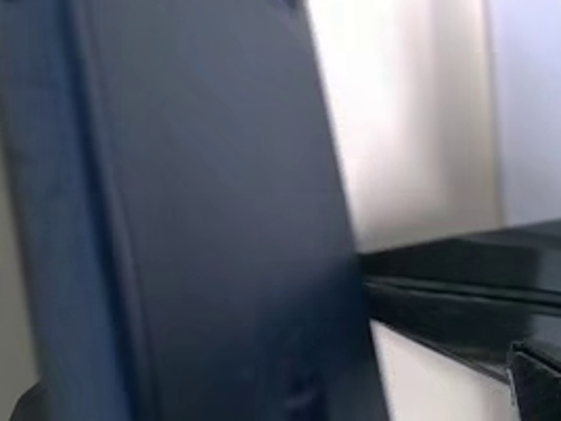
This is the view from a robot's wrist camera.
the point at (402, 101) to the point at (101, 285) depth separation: 0.121 m.
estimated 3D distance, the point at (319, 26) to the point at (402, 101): 0.028 m.
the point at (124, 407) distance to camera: 0.063 m.
